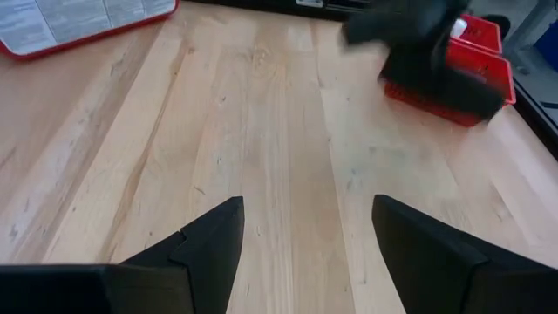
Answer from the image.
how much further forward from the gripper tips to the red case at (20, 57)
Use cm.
Estimated 24.9 cm.
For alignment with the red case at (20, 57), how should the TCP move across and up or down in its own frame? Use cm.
The alignment correction needed for the red case at (20, 57) in the gripper's frame is 31.4 cm left and 5.4 cm up.
